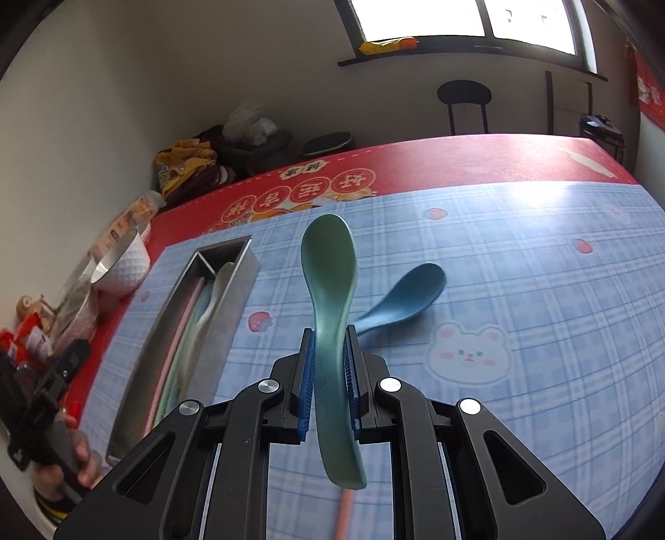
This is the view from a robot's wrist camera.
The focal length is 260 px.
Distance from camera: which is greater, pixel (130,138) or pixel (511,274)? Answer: I think pixel (130,138).
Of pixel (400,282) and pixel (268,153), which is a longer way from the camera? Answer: Pixel (268,153).
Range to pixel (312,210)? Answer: The depth is 350 millimeters.
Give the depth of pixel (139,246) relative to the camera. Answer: It's roughly 389 millimeters from the lens.
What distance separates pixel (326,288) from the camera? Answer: I'd estimate 134 millimeters.
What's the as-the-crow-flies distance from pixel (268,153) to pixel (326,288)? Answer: About 973 millimeters apart.
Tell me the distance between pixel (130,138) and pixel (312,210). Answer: ~932 millimeters
